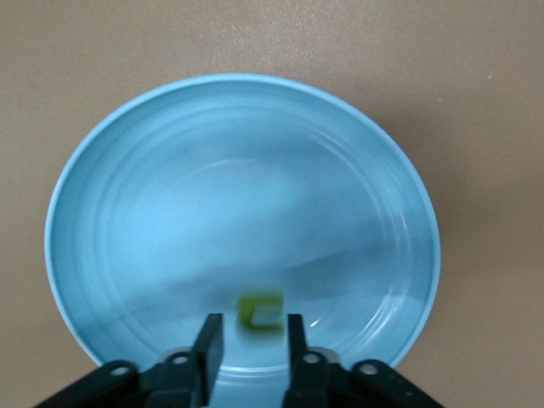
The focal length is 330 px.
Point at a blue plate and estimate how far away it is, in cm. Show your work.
Location: (170, 187)
Edge pixels: (44, 240), (439, 240)
Size in pixels = 439 - 44 = 395 px
Physical size ≈ 19.1 cm
Depth = focal length * physical size / size in pixels = 330 * 19.1 / 395 = 16.0 cm
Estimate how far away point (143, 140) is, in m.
0.16
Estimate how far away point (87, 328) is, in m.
0.18
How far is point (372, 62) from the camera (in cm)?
15.6
